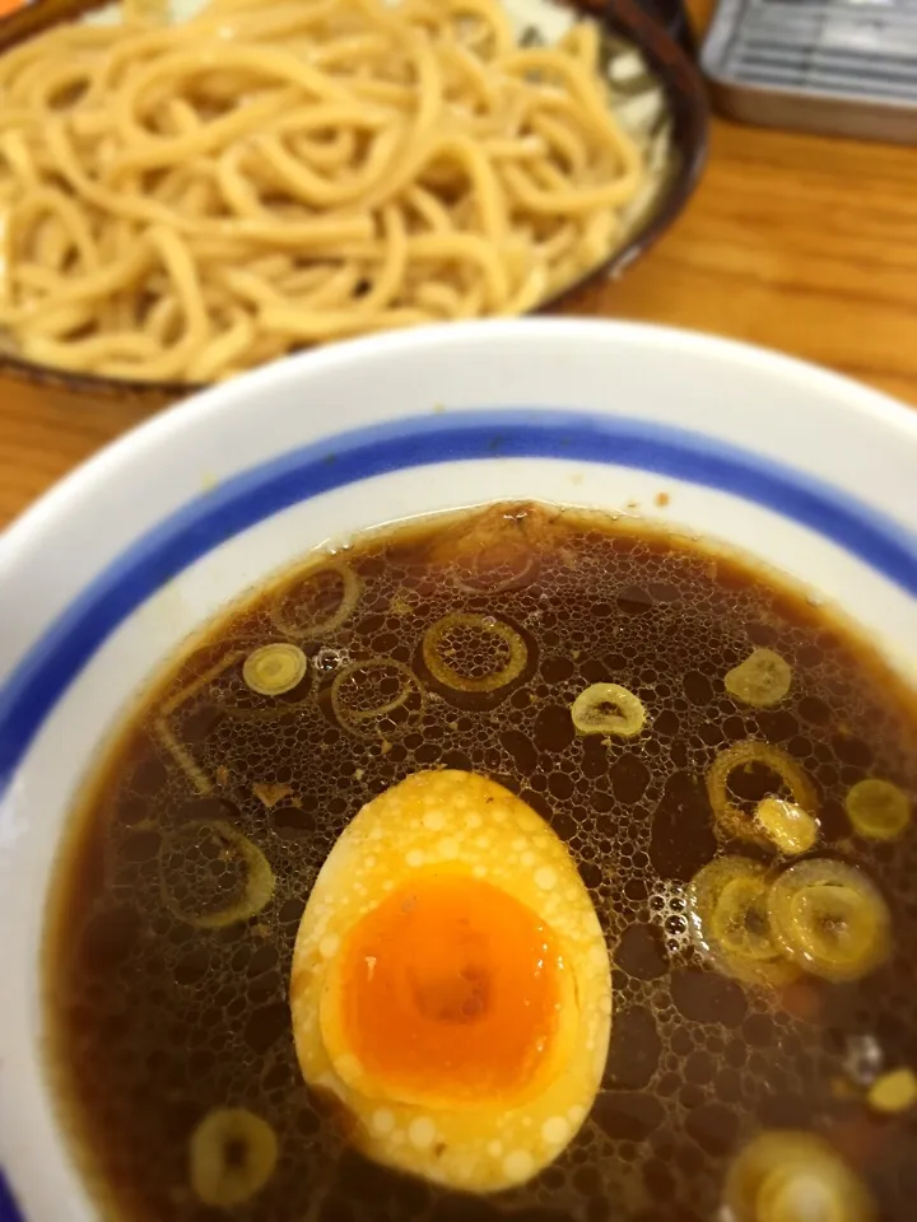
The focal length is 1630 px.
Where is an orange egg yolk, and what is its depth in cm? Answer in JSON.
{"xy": [450, 990], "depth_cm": 19.8}
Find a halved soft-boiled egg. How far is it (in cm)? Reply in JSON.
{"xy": [455, 985], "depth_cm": 19.8}
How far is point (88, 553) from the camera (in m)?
0.20
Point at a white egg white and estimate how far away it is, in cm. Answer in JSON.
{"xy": [504, 866], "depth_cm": 20.8}
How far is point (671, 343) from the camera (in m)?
0.21
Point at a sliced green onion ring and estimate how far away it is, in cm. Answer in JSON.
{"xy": [738, 922], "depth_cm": 20.8}
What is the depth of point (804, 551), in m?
0.23
